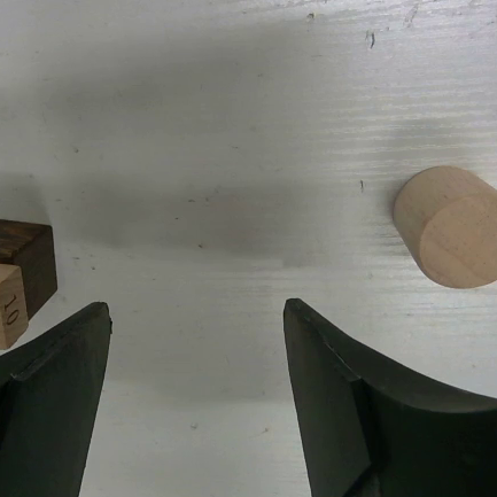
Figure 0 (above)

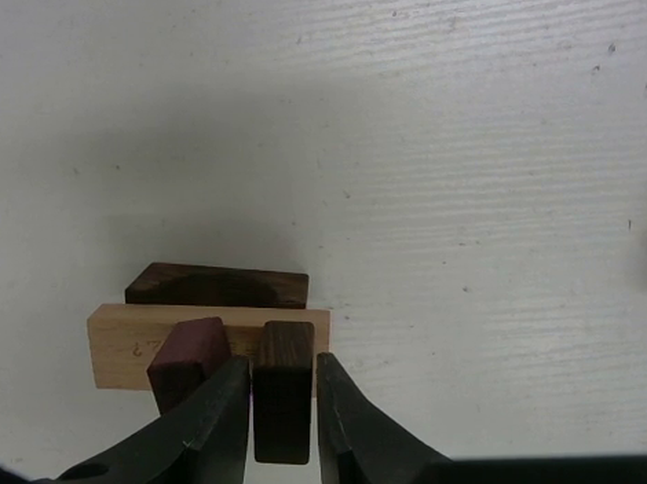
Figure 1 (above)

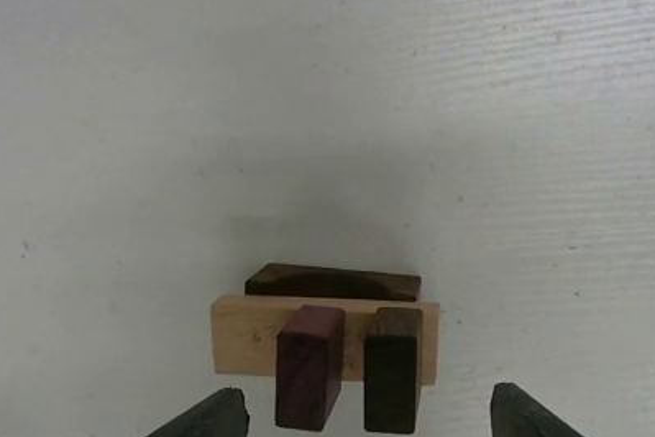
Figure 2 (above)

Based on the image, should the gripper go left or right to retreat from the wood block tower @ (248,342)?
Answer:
right
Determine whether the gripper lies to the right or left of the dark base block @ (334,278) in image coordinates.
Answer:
right
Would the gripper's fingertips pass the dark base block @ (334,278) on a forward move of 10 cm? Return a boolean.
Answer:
true
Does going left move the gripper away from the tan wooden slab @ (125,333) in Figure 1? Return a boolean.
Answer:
false
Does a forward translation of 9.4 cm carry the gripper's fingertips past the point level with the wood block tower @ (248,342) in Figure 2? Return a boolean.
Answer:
true
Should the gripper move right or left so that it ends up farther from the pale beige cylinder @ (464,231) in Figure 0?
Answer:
left
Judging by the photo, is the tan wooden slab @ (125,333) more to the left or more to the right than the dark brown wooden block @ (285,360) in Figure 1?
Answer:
left
